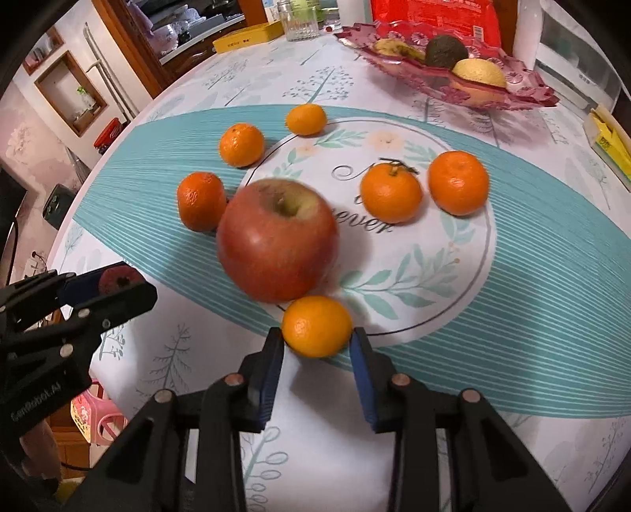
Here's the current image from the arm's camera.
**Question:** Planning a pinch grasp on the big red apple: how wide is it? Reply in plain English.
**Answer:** Approximately 6.0 centimeters.

